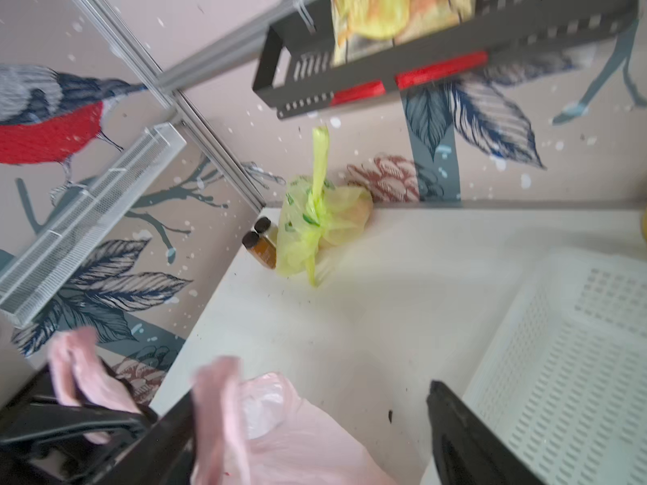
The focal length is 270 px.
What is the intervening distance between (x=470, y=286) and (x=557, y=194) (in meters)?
0.239

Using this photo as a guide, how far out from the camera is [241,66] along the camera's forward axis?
1.897 feet

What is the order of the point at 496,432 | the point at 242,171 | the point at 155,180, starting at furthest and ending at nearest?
the point at 242,171
the point at 155,180
the point at 496,432

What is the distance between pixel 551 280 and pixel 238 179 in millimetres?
801

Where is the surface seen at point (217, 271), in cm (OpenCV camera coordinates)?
(-33.5, 8.6, 85.7)

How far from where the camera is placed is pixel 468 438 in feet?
0.225

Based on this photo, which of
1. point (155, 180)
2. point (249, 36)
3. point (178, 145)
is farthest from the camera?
point (155, 180)

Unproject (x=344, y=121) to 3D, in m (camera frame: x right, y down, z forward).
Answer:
(0.046, -0.248, 0.596)

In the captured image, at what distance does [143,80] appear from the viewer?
25.34 inches

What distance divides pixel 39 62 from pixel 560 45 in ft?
2.677

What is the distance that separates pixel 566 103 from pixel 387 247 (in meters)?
0.360

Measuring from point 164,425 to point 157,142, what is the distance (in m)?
0.697

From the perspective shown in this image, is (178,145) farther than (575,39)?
Yes

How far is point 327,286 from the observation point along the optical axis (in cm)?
61.7

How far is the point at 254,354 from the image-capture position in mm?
599

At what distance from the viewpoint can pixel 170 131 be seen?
24.18 inches

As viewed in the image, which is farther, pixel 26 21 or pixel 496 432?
pixel 26 21

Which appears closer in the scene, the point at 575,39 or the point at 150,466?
the point at 150,466

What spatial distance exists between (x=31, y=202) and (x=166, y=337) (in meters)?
0.413

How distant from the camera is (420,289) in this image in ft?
1.709

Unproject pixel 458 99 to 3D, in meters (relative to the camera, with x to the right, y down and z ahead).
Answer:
(0.235, -0.232, 0.478)

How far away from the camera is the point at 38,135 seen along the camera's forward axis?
51.2 cm

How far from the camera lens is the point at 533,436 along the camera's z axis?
0.347m
